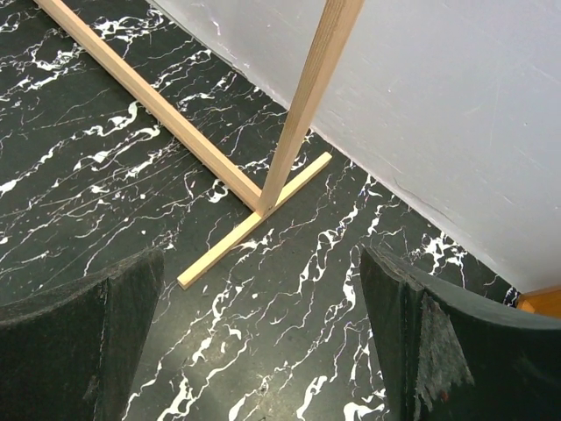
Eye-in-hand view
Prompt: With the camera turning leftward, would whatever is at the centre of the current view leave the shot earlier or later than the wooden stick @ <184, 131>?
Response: earlier

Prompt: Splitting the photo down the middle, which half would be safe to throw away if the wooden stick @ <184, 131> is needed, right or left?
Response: right

